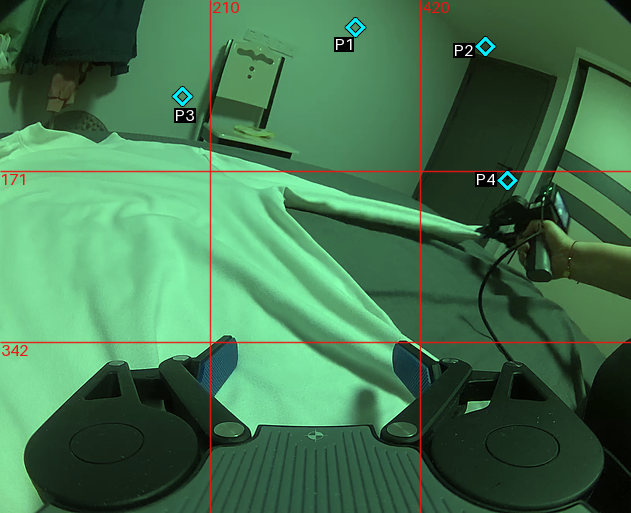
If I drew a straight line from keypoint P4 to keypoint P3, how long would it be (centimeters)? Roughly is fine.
252
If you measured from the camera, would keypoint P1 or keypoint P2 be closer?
keypoint P1
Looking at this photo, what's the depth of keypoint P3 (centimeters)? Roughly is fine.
125
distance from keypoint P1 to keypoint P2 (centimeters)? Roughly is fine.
151
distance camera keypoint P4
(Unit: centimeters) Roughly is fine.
213
